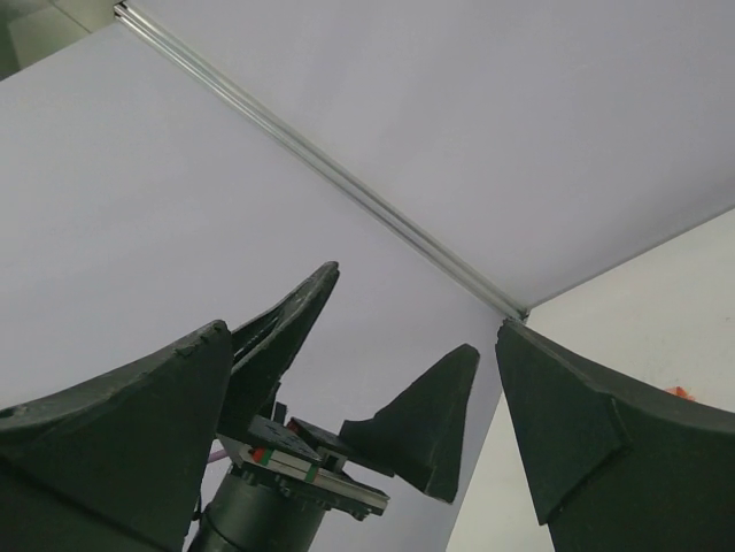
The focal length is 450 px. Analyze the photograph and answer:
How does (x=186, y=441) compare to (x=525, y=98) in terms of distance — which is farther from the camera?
(x=525, y=98)

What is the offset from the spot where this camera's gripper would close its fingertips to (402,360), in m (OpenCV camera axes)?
(0.059, 0.122, 0.620)

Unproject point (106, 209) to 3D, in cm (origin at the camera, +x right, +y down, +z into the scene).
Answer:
(-40.0, -10.5, 67.5)

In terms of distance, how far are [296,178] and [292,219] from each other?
0.296 feet

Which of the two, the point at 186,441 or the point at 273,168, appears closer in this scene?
the point at 186,441

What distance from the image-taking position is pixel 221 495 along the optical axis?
0.723 feet

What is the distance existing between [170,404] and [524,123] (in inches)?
24.98

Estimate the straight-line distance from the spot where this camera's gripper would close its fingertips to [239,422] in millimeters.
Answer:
71

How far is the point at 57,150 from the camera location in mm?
682

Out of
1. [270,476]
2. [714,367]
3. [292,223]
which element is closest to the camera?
[270,476]

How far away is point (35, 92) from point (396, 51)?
0.576m

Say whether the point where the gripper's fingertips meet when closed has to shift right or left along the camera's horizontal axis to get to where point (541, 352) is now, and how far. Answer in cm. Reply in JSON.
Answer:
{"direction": "right", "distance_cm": 4.5}

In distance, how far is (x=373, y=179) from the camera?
84.0cm

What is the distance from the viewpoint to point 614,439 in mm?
79

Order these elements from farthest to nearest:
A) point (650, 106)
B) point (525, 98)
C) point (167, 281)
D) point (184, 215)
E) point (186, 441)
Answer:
point (184, 215), point (167, 281), point (525, 98), point (650, 106), point (186, 441)

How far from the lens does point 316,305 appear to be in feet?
0.639

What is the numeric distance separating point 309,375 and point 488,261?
398 mm

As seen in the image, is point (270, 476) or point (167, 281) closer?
point (270, 476)

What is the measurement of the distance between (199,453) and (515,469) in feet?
1.788

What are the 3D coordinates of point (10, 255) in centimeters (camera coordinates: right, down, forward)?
(-48.7, -3.2, 60.1)

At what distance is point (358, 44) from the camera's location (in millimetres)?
659

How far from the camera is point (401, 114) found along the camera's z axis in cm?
71.1

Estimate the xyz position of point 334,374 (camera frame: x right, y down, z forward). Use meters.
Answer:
(-0.055, 0.151, 0.711)

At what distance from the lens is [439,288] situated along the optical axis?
0.865 m

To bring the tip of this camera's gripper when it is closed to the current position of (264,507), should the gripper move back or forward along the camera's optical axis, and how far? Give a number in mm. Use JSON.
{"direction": "forward", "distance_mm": 60}

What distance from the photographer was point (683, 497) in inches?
2.46

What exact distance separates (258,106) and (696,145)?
2.291 feet
